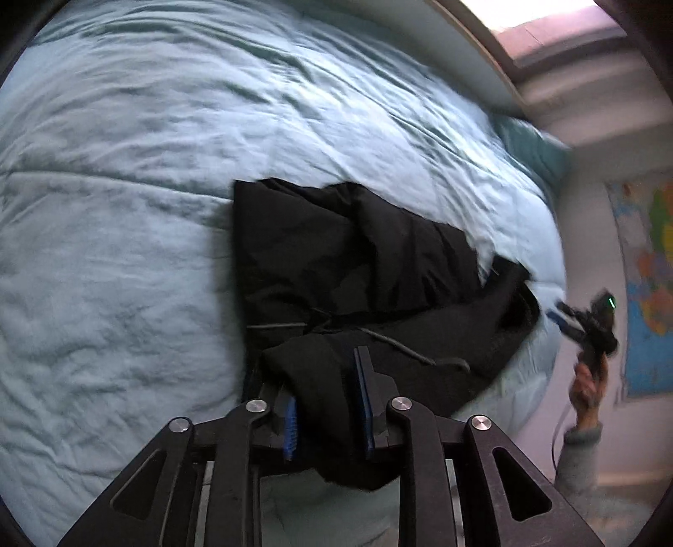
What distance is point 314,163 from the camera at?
35.2cm.
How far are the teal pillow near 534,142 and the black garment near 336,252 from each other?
99.0cm.
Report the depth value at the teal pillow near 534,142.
65.1cm.
